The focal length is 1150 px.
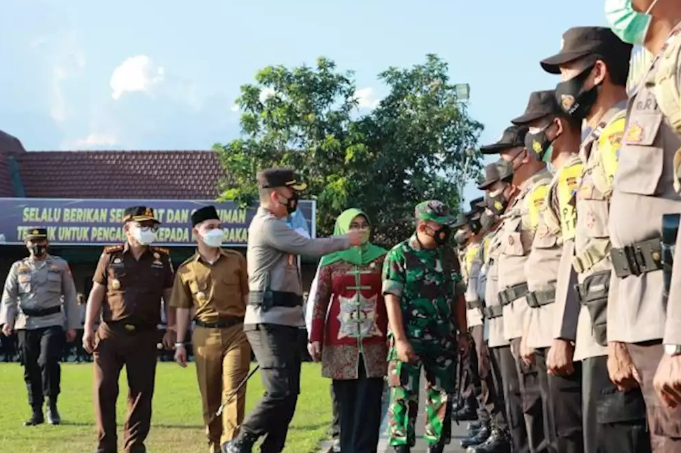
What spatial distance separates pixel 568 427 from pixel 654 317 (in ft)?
5.41

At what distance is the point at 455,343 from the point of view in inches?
355

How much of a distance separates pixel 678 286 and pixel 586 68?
7.31 feet

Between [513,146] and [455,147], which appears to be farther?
[455,147]

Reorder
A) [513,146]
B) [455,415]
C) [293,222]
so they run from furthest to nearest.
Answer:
1. [293,222]
2. [455,415]
3. [513,146]

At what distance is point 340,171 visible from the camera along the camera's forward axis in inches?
1376

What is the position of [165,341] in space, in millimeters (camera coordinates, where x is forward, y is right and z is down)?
(10229, -1556, 1018)

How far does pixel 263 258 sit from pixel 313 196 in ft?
86.4

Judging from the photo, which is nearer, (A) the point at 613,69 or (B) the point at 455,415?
(A) the point at 613,69

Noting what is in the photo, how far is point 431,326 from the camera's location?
8.86m

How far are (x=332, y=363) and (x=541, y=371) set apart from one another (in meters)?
3.92

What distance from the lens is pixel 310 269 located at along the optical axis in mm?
37316

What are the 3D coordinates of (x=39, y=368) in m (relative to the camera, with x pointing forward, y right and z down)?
(12.83, -3.34, 1.58)

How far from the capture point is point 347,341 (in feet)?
30.9

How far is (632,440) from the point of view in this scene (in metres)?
4.11

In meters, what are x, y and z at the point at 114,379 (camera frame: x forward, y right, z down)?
(9.57, -1.88, 1.27)

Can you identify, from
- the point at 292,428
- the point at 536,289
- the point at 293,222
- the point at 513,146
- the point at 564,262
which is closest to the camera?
the point at 564,262

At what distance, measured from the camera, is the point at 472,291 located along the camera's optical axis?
40.7 feet

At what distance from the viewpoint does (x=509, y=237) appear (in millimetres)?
7010

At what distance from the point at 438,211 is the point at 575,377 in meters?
3.85

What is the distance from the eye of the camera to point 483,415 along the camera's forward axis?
40.2ft

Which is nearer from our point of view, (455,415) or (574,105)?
(574,105)

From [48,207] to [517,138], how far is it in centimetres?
2914
